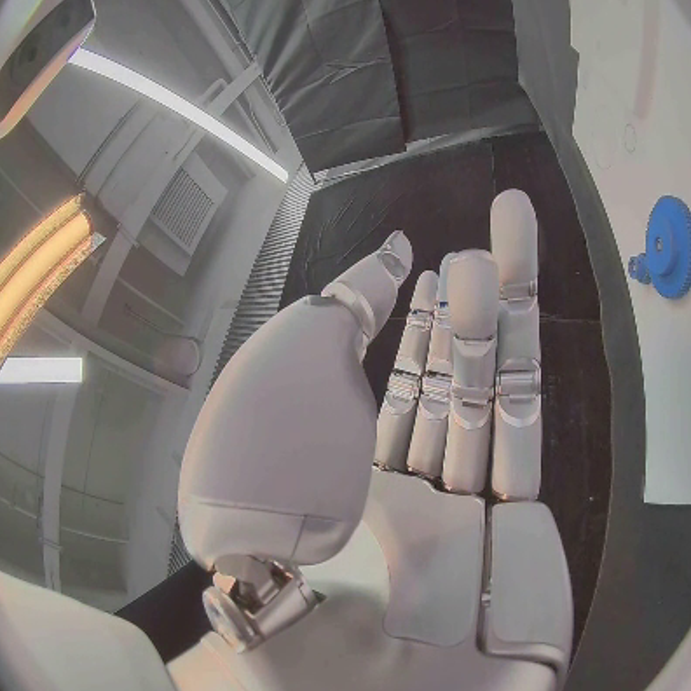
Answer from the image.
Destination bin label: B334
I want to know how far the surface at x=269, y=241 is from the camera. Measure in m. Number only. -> 1.47
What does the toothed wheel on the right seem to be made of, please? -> Blue plastic, it seems.
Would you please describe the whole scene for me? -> A pale robotic hand with jointed fingers reaches out in the middle of a wide-angle view, with dark sheeting and a dark surface behind it. On the right, a blue gear-like wheel rests on a pale surface, with a smaller blue piece beside it. On the left, the ceiling of an indoor space is visible, with bright lights and a vent.
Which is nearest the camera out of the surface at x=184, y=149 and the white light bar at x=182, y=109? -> white light bar at x=182, y=109
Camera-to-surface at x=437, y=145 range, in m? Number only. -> 0.96
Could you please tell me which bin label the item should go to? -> The item should go to bin B334.
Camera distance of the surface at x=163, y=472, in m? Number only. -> 1.32
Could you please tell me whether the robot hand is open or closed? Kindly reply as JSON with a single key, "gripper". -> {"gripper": "open"}
